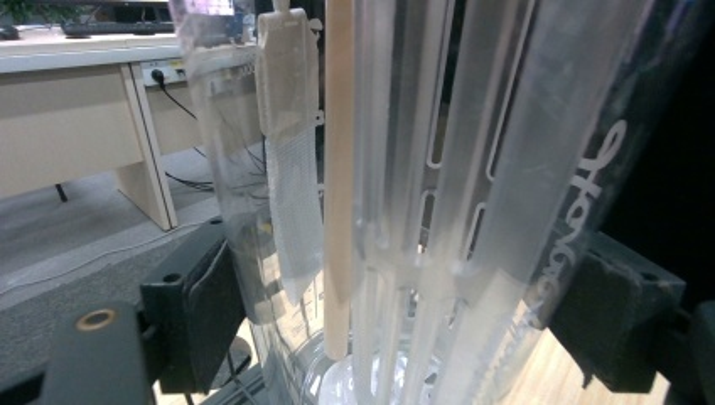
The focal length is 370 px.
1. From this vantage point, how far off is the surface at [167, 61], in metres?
1.307 metres, roughly.
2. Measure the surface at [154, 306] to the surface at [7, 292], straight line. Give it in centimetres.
The distance is about 164.7 centimetres.
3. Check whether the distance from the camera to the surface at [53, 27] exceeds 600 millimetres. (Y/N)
Y
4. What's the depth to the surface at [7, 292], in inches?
Somewhere near 48.1 inches.
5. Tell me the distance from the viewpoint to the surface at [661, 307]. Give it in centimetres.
Somewhere near 6.5 centimetres.
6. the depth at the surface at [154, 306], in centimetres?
Around 6.5 centimetres.
